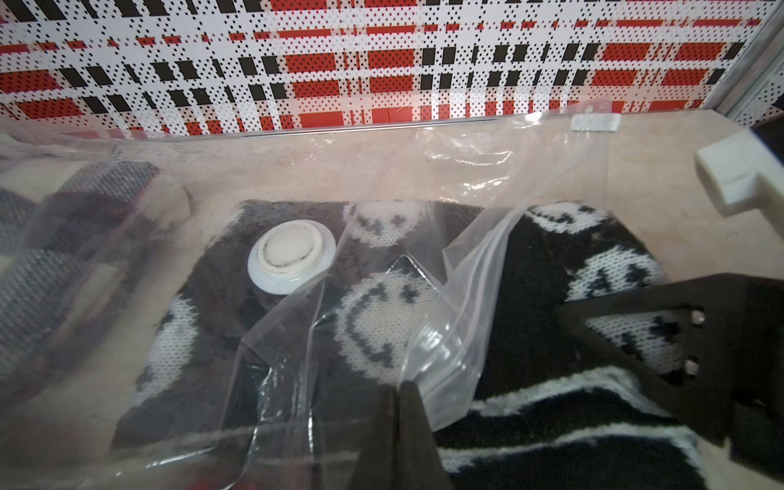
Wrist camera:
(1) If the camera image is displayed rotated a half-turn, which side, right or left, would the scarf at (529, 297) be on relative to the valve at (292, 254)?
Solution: Left
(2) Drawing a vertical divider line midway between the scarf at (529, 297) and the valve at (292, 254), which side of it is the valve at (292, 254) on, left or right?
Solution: Left
